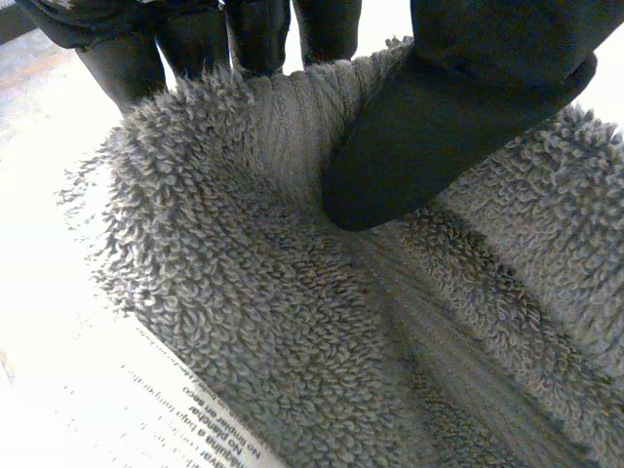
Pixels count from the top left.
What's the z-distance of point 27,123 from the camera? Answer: 96.7cm
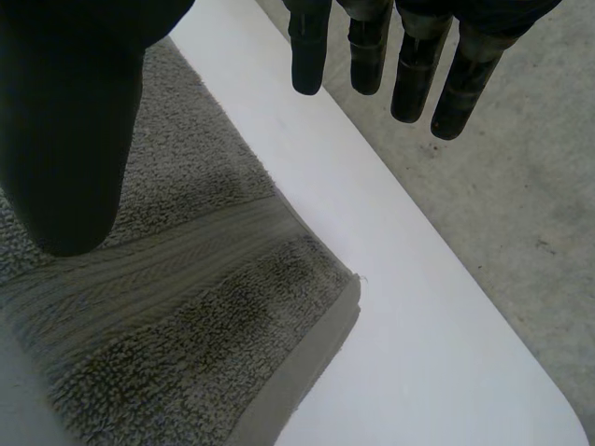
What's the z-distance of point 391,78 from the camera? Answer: 58.2cm
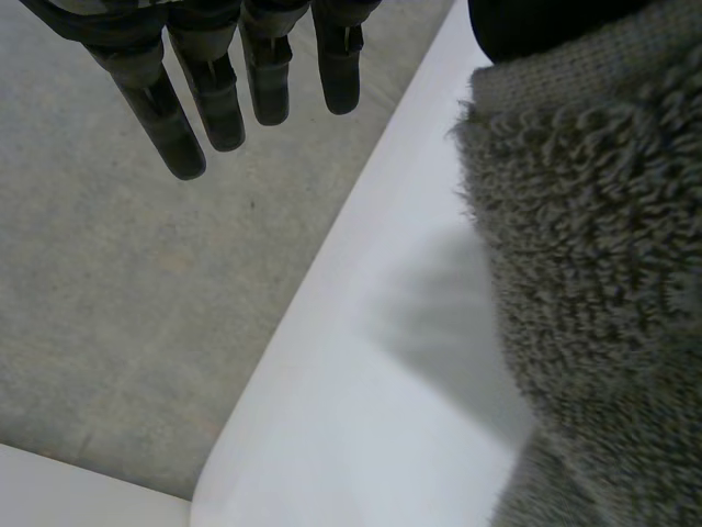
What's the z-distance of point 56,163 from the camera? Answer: 45.8cm
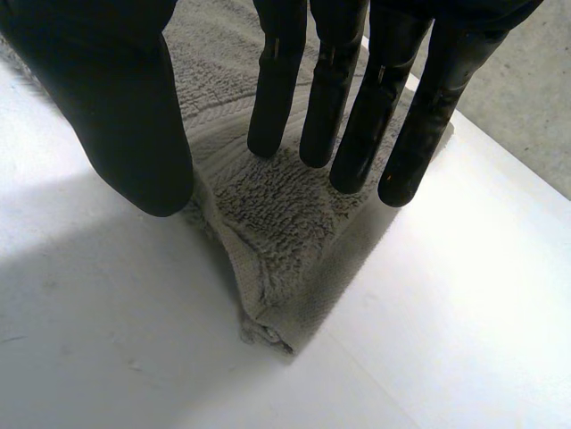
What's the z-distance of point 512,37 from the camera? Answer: 49.0cm
